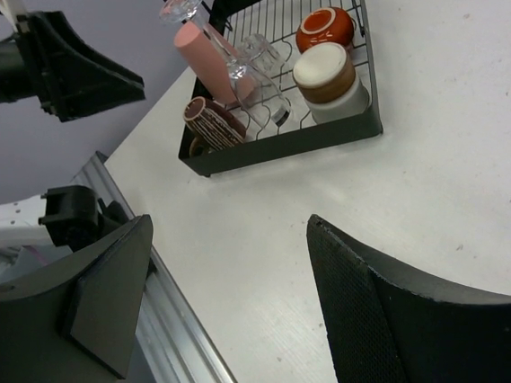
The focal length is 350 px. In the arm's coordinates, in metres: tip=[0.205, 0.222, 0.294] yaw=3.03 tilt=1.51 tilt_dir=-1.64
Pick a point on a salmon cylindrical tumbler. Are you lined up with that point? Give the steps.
Salmon cylindrical tumbler: at (194, 46)
Spot straight below the gripper: (386, 331)
Gap right in the picture ≈ -0.146 m
Gap up in the picture ≈ 0.384 m
Picture right, in the arm's axes = (cos(yaw), sin(yaw)) = (cos(3.03), sin(3.03)) = (-0.994, 0.111)
Picture up, in the arm's axes = (-sin(yaw), cos(yaw)) = (-0.111, -0.994)
Move = gap right × picture right + gap up × picture up = -0.146 × (-0.994, 0.111) + 0.384 × (-0.111, -0.994) = (0.103, -0.398) m
Goal = tip + move = (0.205, 0.222) + (0.103, -0.398) = (0.308, -0.176) m
Length of the move = √(0.103² + (-0.398)²) = 0.411 m
Lined up (within 0.02 m)? 0.411 ≥ 0.02, so no
